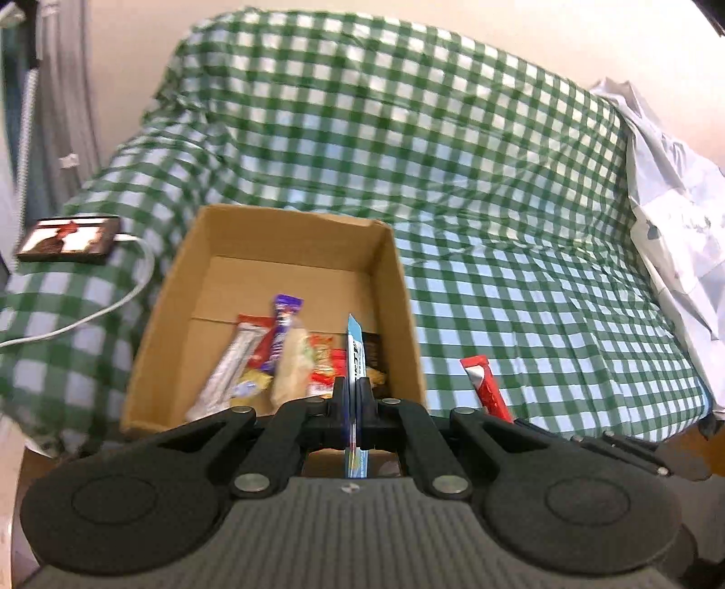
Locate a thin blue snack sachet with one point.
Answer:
[355,358]

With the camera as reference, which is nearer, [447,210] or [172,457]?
[172,457]

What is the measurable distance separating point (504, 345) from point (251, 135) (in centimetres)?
63.6

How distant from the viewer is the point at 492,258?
26.70 inches

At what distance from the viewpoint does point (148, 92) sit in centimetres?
67.1

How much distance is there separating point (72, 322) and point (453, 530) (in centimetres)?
36.5

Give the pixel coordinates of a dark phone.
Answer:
(68, 238)

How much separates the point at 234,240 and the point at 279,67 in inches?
15.41

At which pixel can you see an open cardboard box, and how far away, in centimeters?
(398,289), 41.5 centimeters

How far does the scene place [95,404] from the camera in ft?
0.82

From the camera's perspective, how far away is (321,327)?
0.46 meters

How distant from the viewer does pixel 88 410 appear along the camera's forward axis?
23.9 cm

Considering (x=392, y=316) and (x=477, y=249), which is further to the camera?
(x=477, y=249)

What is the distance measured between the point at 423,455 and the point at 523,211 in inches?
33.52

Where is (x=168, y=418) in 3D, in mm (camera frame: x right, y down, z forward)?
(-205, 129, 319)

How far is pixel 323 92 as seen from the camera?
59.6 cm

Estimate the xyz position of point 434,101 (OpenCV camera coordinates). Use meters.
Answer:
(0.176, -0.435, 0.620)

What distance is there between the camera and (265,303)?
0.47 metres

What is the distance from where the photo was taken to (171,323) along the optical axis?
347 mm

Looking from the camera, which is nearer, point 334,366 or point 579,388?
point 334,366
